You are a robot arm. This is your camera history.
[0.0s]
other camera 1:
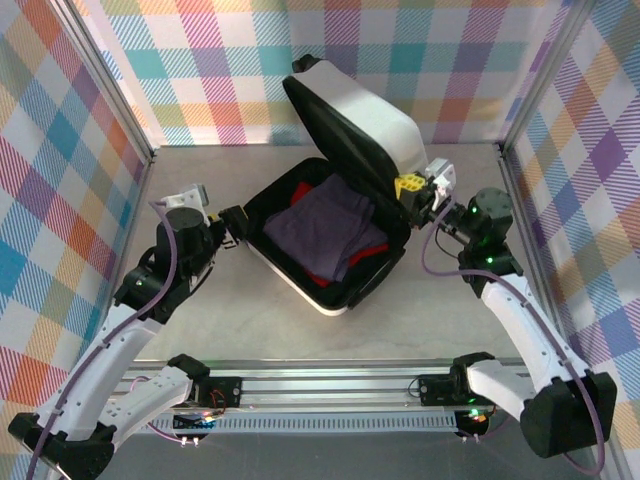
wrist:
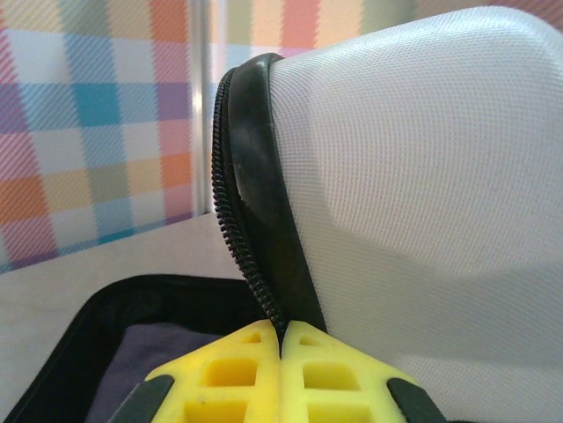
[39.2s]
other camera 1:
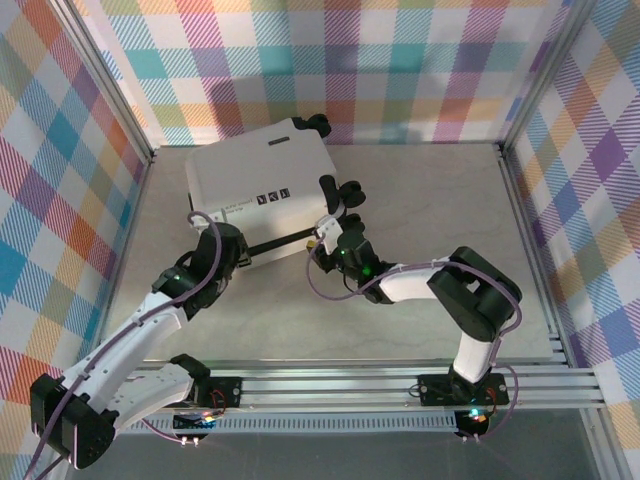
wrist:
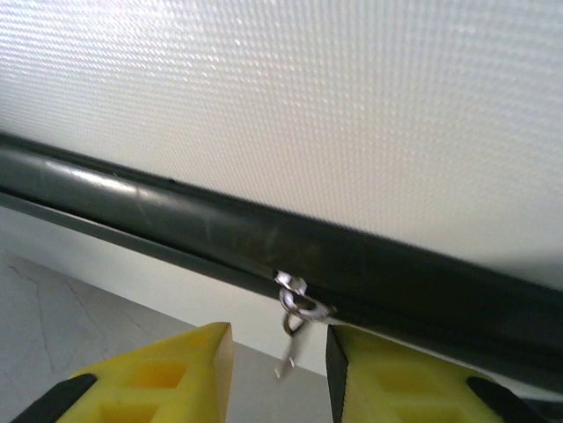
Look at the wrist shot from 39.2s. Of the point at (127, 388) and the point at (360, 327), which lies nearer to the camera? The point at (127, 388) is closer to the camera.
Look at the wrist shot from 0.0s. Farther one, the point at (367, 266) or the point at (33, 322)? The point at (33, 322) is further.
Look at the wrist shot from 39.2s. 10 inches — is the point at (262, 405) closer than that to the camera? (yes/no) Yes
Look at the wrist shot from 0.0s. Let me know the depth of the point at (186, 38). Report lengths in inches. The depth is 31.9 inches.
